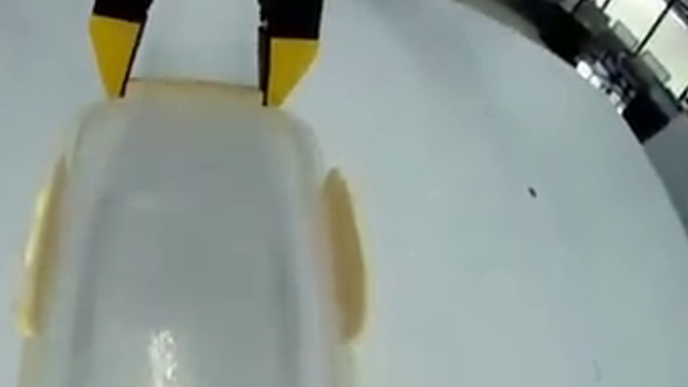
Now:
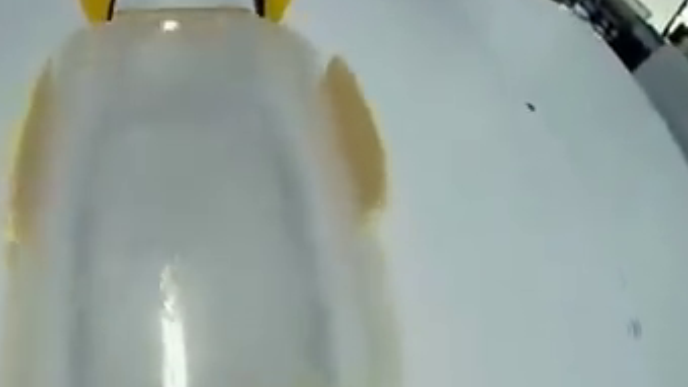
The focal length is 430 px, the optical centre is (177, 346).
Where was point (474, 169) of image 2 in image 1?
[471, 268]
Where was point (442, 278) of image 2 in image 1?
[420, 381]
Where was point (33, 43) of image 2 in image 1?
[60, 86]
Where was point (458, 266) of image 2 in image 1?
[438, 369]
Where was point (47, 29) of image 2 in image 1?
[76, 72]
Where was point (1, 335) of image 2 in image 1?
out of view
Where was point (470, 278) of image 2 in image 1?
[447, 381]
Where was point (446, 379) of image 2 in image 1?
out of view
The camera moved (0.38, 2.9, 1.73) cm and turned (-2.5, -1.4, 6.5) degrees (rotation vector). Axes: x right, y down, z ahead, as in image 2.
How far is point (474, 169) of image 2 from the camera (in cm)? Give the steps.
In image 1: (471, 268)
Lens distortion: too large to triangulate
Depth by eye ≈ 20.9 cm
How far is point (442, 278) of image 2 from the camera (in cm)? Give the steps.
In image 1: (420, 381)
Lens distortion: too large to triangulate
Depth by eye ≈ 18.7 cm
